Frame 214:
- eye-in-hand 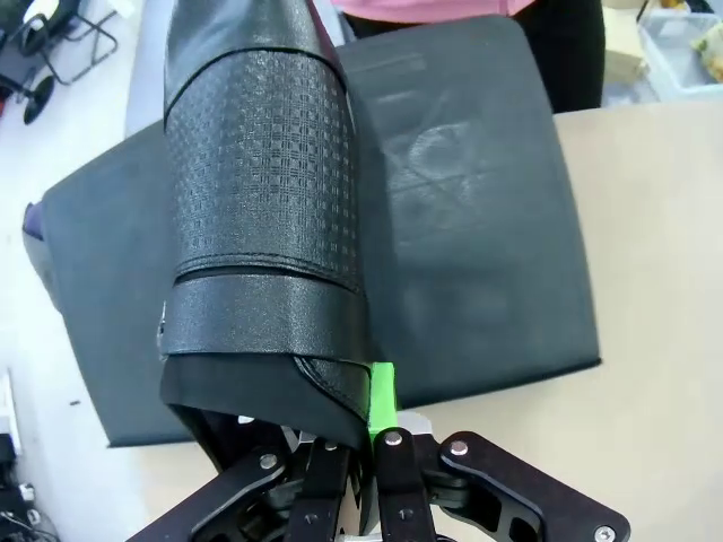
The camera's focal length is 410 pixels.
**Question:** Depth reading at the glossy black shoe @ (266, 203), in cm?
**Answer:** 10.7 centimeters

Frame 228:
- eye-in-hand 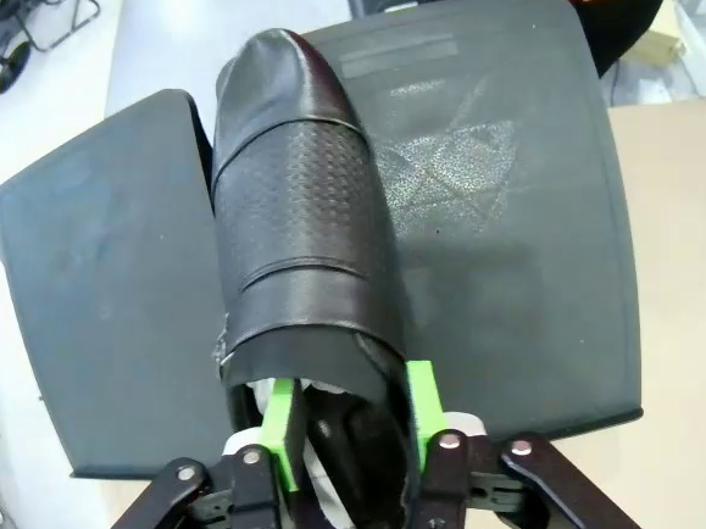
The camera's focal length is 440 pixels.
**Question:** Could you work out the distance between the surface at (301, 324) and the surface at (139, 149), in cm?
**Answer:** 18.5 centimeters

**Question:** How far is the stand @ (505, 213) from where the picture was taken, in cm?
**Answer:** 21.7 centimeters

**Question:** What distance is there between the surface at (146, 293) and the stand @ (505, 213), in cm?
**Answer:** 21.8 centimeters

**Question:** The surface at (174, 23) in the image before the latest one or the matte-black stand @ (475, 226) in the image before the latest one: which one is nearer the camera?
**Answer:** the surface at (174, 23) in the image before the latest one

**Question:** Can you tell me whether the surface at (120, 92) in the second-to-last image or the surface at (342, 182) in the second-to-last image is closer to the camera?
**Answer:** the surface at (342, 182) in the second-to-last image

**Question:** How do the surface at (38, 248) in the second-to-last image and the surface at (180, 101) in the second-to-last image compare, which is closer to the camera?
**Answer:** the surface at (180, 101) in the second-to-last image

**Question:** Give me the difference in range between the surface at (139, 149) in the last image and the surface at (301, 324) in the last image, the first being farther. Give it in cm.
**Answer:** 11.0 centimeters

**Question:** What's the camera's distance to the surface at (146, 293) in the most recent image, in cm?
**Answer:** 26.0 centimeters

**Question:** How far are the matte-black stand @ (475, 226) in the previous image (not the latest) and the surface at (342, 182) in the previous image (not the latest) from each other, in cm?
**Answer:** 14.9 centimeters

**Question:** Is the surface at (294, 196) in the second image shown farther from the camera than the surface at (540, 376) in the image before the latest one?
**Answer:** no

